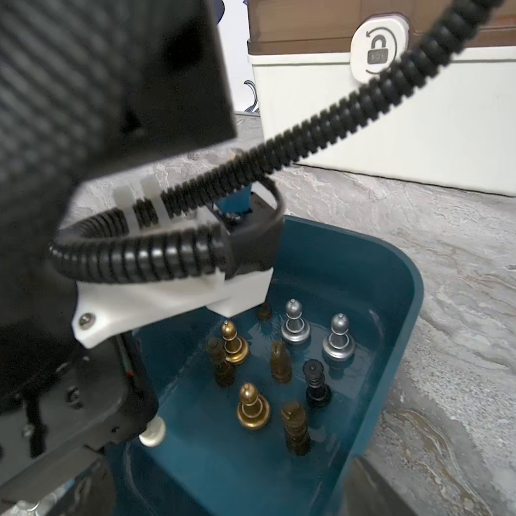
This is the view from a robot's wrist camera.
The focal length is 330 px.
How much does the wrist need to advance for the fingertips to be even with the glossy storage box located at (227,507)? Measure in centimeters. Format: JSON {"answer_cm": 6.9}
